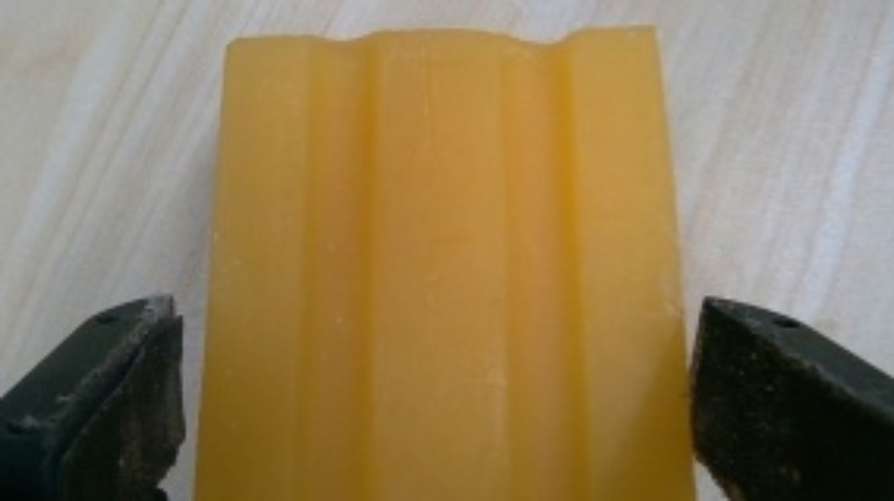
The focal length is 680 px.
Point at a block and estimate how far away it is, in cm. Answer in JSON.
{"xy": [448, 354], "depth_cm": 9.9}
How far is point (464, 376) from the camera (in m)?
0.098
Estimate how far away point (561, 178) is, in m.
0.103
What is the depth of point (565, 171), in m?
0.103
